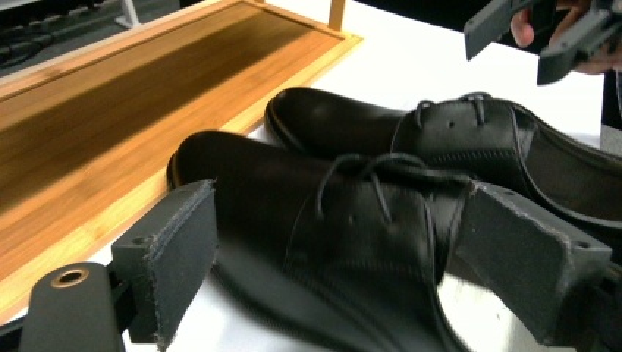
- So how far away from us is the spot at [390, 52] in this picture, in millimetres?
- 425 mm
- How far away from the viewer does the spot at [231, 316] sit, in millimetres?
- 198 mm
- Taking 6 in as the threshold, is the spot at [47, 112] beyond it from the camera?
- Yes
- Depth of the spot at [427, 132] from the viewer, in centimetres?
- 18.8 cm
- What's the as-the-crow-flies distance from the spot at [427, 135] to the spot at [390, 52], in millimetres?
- 279 mm
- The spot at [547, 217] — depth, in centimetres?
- 7.3 cm
